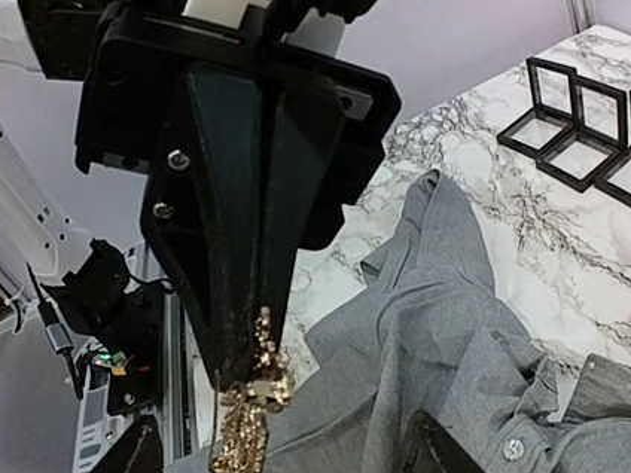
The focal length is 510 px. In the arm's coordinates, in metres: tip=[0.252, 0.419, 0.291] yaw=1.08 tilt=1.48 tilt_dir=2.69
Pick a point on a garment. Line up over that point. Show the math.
Garment: pixel (427, 341)
Spot straight below the gripper: (281, 438)
Error right in the image ≈ 0.019 m
Error up in the image ≈ 0.190 m
Image right, in the arm's axes = (cos(yaw), sin(yaw)) = (cos(1.08), sin(1.08)) = (0.471, 0.882)
Image up, in the arm's axes = (-sin(yaw), cos(yaw)) = (-0.882, 0.471)
Move = error right × image right + error up × image up = 0.019 × (0.471, 0.882) + 0.190 × (-0.882, 0.471) = (-0.159, 0.106) m
Target = tip + move = (0.252, 0.419) + (-0.159, 0.106) = (0.093, 0.525) m
Distance to move = √((-0.159)² + 0.106²) = 0.191 m
Already lined up (within 0.02 m)? 0.191 ≥ 0.02, so no
